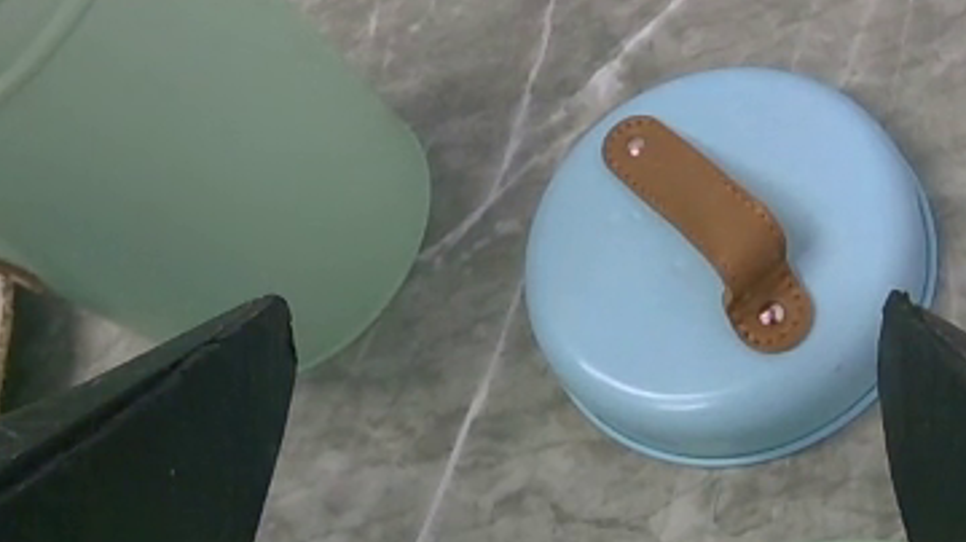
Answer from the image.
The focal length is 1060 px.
For alignment with the blue lid at (x=639, y=342), the direction of travel is right.
The forward offset of the green cup at (x=1, y=33) from the gripper's fingertips along the tool axis is 79 millimetres.
The forward distance from the fingertips along the approach axis to the blue lid at (x=639, y=342) is 59 millimetres.
